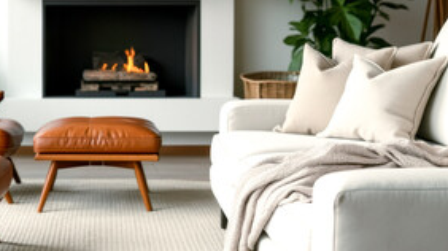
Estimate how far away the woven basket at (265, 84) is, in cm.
566.4
